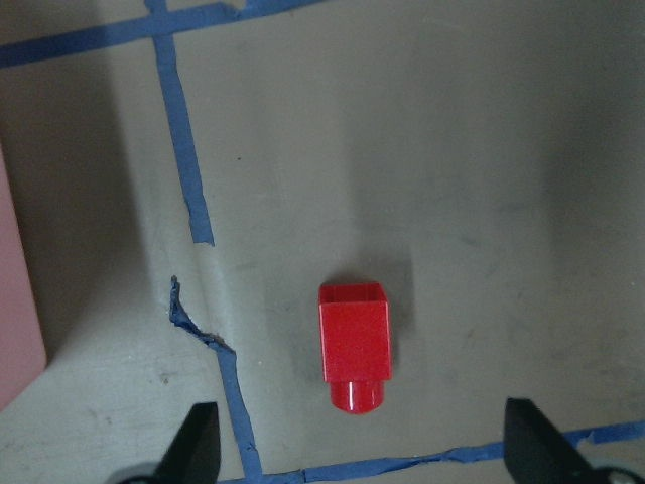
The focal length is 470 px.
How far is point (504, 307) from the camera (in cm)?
23.6
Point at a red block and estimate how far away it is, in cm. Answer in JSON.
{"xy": [355, 317], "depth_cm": 20.7}
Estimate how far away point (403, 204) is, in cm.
22.8
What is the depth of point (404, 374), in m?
0.243
